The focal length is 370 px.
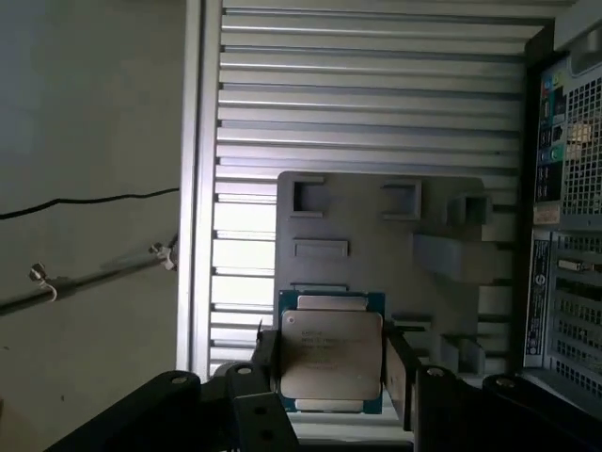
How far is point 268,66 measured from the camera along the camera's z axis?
1.294ft

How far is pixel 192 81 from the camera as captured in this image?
395mm

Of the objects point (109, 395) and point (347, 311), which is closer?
point (347, 311)

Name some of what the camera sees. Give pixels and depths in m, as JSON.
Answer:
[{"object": "cpu", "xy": [331, 358], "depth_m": 0.157}, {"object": "grey fixture plate", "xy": [376, 236], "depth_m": 0.391}]

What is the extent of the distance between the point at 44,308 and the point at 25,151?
0.54 m

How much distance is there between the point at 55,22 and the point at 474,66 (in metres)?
1.42

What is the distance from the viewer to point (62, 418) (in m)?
1.30

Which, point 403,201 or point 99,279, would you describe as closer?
point 403,201

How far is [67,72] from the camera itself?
1243 mm

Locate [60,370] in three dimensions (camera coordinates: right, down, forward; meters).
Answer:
(-0.838, 0.486, 1.277)

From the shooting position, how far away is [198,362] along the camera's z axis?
40.5 cm

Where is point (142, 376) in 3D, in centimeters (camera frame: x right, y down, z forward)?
(-55.3, 50.4, 128.0)

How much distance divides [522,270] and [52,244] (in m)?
1.38

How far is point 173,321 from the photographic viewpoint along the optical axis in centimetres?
126.4

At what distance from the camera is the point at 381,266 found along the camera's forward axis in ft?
1.29

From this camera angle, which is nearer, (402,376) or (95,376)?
(402,376)

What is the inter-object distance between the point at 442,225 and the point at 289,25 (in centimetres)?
26.6

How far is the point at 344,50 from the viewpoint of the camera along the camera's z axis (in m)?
0.39
